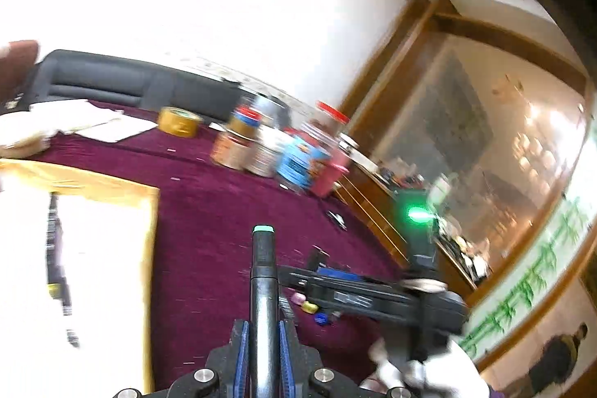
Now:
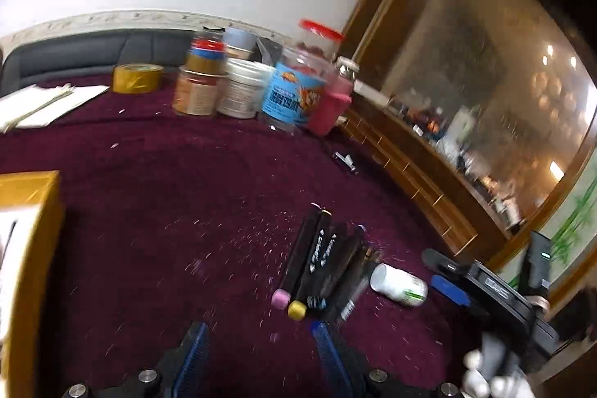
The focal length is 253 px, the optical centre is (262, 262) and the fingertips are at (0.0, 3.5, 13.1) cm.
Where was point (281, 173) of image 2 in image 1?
[292, 223]
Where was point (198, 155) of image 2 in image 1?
[234, 200]
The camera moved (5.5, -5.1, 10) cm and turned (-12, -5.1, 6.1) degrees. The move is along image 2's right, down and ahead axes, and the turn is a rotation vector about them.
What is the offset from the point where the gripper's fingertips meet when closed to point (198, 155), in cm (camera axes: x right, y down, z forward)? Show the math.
Match in image 1: (234, 200)
Lens distortion: too large to triangulate
Estimated depth: about 29.5 cm
Right of the camera: about -8.1 cm
Down from the camera: about -13.5 cm
Offset = (right, down, depth) - fingertips = (-8.1, -13.5, 29.5) - (0.0, 3.5, 13.1) = (-8.1, -17.0, 16.4) cm
Would closing now pinch that exact spot? no
